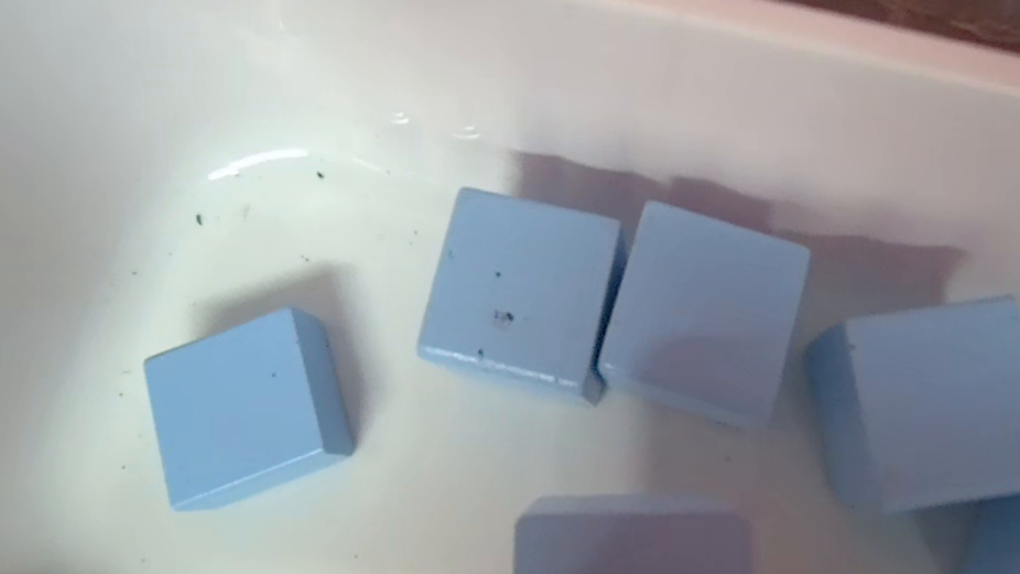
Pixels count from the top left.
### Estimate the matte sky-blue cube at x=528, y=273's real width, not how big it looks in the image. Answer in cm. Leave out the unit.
3.0

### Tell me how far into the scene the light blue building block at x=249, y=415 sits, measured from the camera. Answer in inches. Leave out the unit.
5.5

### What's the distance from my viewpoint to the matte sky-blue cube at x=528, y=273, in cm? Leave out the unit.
12.9

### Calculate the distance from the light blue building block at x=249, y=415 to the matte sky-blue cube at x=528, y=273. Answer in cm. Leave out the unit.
6.0

